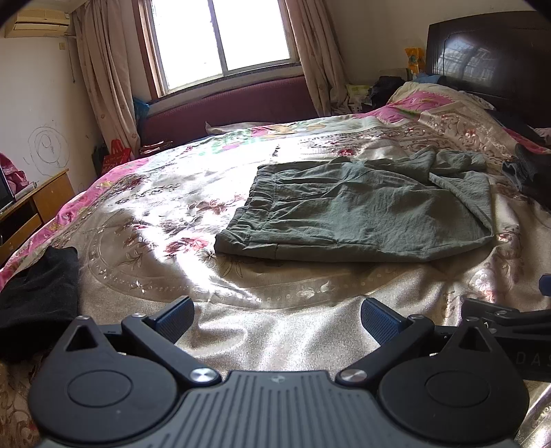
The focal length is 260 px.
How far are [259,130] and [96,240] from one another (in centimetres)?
92.8

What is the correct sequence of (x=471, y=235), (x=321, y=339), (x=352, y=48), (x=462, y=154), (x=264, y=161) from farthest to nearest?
(x=352, y=48) → (x=264, y=161) → (x=462, y=154) → (x=471, y=235) → (x=321, y=339)

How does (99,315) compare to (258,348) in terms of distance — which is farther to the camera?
(99,315)

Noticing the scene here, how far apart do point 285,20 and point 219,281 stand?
2.537m

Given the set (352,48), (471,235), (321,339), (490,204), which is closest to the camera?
(321,339)

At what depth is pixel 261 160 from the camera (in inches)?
26.90

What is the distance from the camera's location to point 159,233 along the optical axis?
0.418 metres

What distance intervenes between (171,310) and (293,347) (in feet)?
0.389

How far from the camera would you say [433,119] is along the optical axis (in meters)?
0.696

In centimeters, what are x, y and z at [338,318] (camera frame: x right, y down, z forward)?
(5.5, 7.2, 22.1)

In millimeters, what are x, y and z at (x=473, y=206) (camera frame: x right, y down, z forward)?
(274, -46, 280)

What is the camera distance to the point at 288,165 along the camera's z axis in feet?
1.904

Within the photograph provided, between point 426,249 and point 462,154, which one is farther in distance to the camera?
point 462,154

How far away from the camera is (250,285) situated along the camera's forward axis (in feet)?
0.917

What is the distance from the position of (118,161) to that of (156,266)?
2196 mm

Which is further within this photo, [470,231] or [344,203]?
[344,203]

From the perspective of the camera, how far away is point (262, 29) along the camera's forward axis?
6.006 feet

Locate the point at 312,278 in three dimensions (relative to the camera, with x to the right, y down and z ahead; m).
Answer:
(0.038, 0.043, 0.277)

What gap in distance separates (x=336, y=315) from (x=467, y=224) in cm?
23.9

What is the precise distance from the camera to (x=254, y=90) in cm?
193.5

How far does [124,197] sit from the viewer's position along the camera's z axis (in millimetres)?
632

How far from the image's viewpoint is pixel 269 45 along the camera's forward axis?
193.1cm

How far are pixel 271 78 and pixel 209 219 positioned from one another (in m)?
2.066
